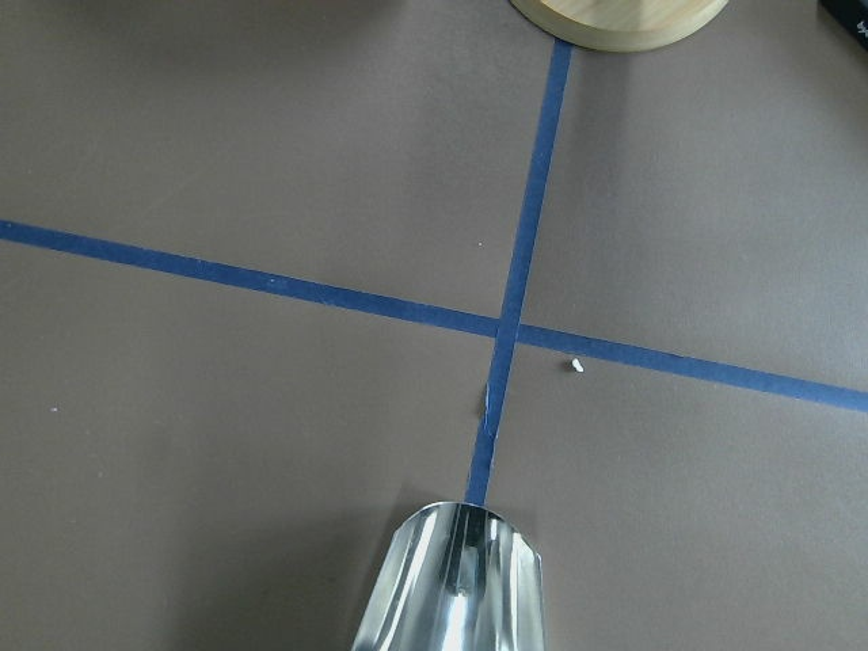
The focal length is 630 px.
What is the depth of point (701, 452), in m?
0.318
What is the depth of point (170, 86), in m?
0.325
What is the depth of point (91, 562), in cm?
30.6
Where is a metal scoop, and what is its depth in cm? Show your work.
Position in the image: (459, 582)
Endpoints: (379, 576), (540, 576)
Size in the image = 540 - 379 = 161 px
Physical size ≈ 7.7 cm
Depth = focal length * physical size / size in the image = 630 * 7.7 / 161 = 30.1 cm
